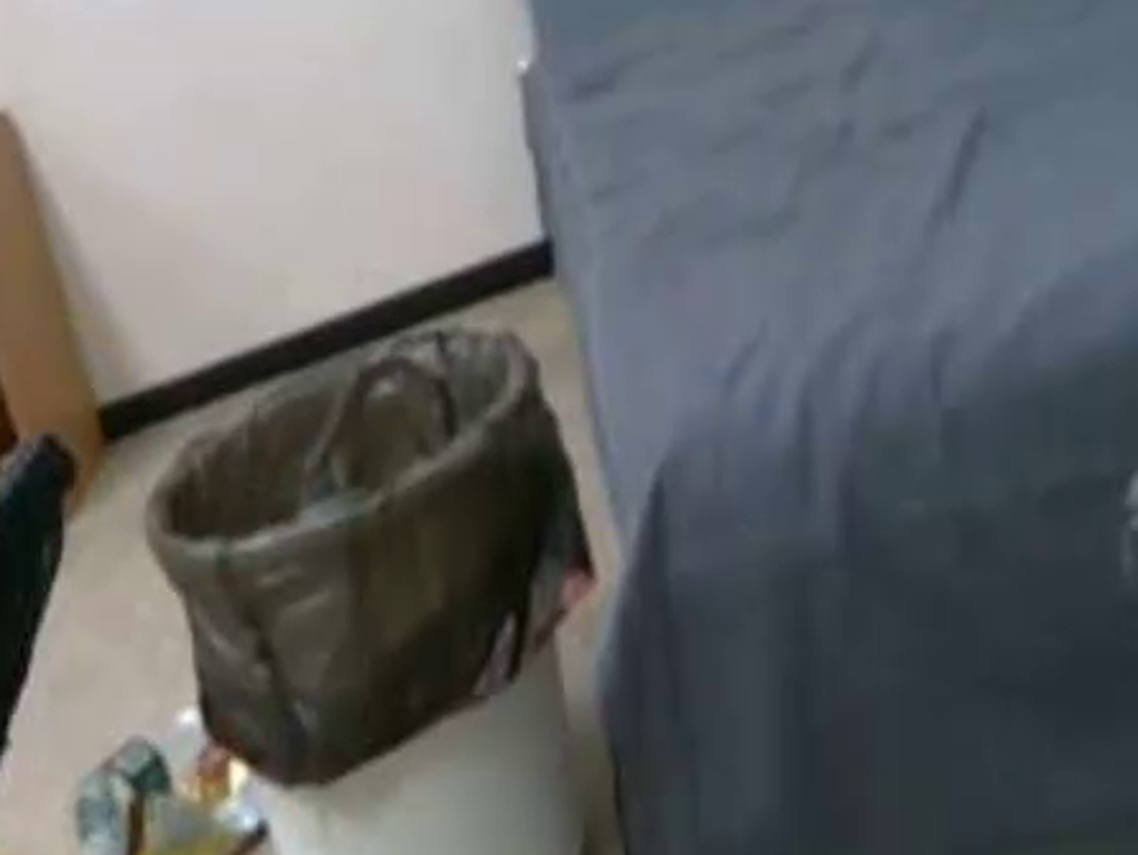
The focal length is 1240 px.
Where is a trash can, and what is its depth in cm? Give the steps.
Pixel: (371, 547)
Endpoints: (212, 732), (557, 623)
Size in pixels = √((557 - 212)² + (732 - 623)²) = 362 px
Real size ≈ 21.6 cm
Distance = focal length × real size / size in pixels = 1240 × 21.6 / 362 = 74.0 cm
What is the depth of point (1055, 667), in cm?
53.6
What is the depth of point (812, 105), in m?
0.910
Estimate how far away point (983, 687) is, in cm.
53.7
